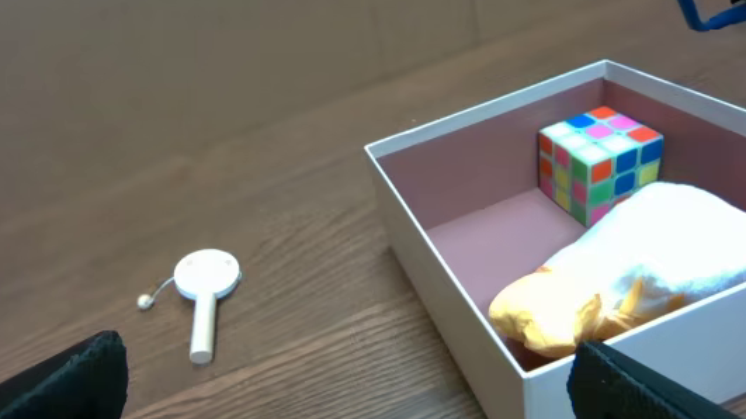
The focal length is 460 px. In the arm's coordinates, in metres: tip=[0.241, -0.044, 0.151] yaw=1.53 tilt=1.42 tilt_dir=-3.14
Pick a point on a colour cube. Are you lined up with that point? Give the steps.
Colour cube: pixel (597, 148)
Where the gripper would land if lowered straight down: below the image
Offset right in the image ≈ 0.145 m
Offset up in the image ≈ 0.209 m
Image right, in the arm's axes = (cos(yaw), sin(yaw)) = (cos(1.53), sin(1.53)) = (0.041, 0.999)
Image up, in the arm's axes = (-sin(yaw), cos(yaw)) = (-0.999, 0.041)
Move = offset right * image right + offset up * image up = 0.145 * (0.041, 0.999) + 0.209 * (-0.999, 0.041) = (-0.203, 0.153) m
Goal = tip + move = (0.241, -0.044) + (-0.203, 0.153) = (0.038, 0.109) m
Distance to move = sqrt((-0.203)^2 + 0.153^2) = 0.254 m
Lined up (within 0.02 m)? 0.254 >= 0.02, so no
